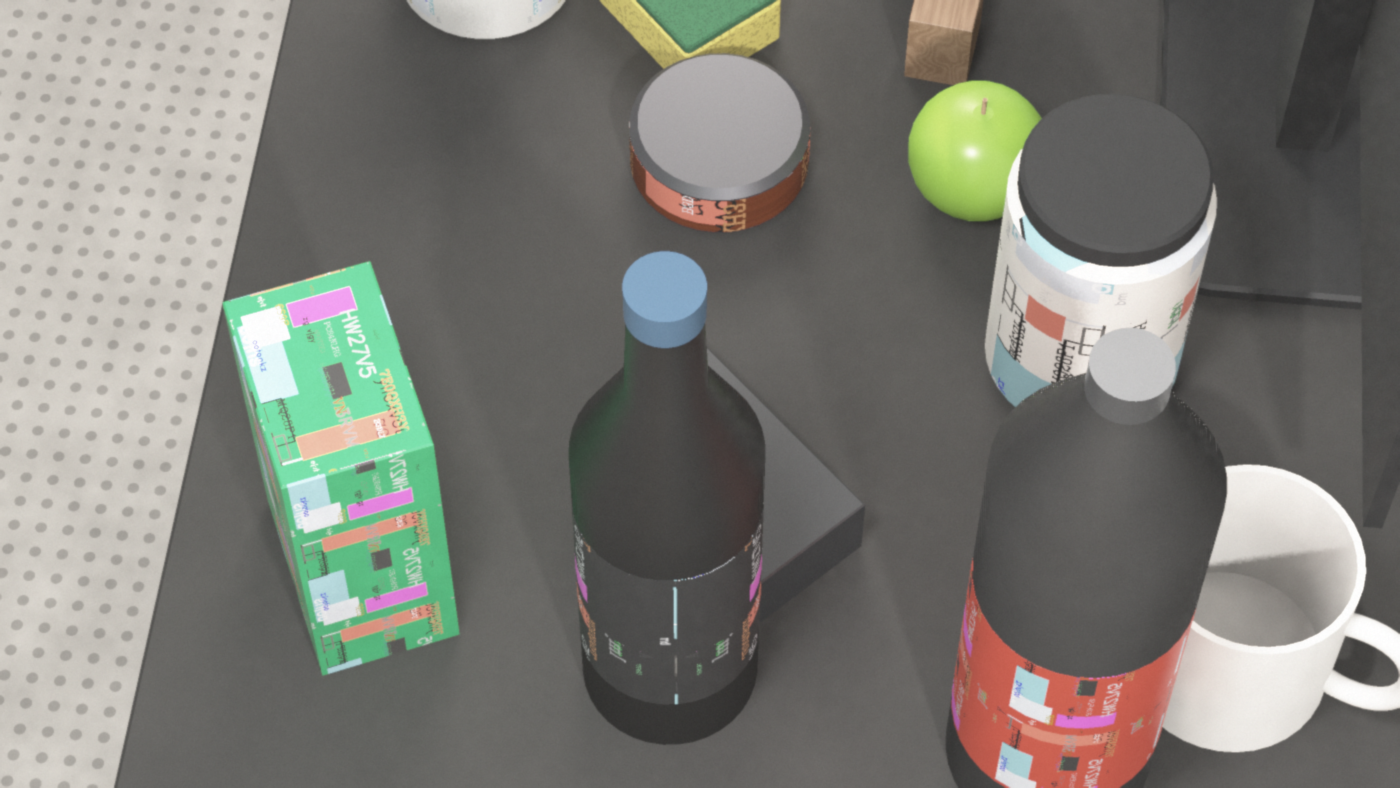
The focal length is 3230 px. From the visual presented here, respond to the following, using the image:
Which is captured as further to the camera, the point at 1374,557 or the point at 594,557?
the point at 1374,557

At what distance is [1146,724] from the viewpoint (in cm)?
128.7

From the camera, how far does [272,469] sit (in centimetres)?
128.8

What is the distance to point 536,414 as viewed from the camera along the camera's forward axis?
146.8cm

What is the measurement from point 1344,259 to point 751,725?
0.36 meters

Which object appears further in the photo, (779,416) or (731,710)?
(779,416)

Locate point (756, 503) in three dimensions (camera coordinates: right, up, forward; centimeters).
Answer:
(2.2, -4.2, 124.7)

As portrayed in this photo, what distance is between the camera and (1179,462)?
1.15 metres

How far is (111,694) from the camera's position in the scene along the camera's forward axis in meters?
2.33

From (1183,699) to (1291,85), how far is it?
31.2cm

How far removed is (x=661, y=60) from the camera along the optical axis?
156.4 centimetres

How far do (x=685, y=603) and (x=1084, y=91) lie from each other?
0.42 metres

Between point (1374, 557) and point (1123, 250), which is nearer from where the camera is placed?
point (1123, 250)

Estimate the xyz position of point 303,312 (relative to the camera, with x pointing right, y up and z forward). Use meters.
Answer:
(-0.160, 0.033, 1.300)

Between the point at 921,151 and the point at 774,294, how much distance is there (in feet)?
0.31

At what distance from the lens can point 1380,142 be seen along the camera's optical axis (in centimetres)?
138.4

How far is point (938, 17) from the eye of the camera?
1530mm
